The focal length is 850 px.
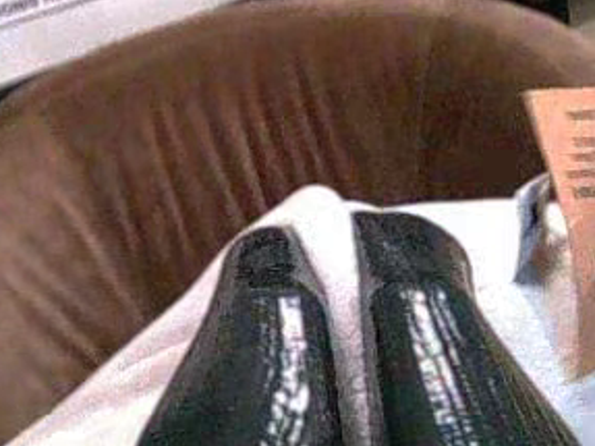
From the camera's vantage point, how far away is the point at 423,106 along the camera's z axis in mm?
917

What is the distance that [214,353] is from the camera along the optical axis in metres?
0.073

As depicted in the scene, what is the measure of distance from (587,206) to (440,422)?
57 millimetres

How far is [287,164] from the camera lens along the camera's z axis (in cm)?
95.7

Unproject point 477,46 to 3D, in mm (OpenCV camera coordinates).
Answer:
(189, -185, 895)

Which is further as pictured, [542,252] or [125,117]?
[125,117]

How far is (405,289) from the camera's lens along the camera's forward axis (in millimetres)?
78

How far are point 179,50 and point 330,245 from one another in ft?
3.033

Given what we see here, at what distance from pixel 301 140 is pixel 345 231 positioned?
0.867 meters

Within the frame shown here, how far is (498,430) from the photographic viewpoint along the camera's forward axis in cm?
6.6

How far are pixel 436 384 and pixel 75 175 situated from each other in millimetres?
908

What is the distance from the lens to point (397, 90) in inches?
36.60

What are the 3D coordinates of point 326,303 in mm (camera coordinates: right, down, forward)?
(3, 8, 82)

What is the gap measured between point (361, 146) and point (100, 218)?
11.82 inches

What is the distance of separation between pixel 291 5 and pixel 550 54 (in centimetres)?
31.4

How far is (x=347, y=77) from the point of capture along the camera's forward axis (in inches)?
37.34

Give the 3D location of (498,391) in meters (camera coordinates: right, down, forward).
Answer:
(0.016, 0.013, 0.069)

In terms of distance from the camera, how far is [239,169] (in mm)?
959

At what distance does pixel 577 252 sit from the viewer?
0.370ft
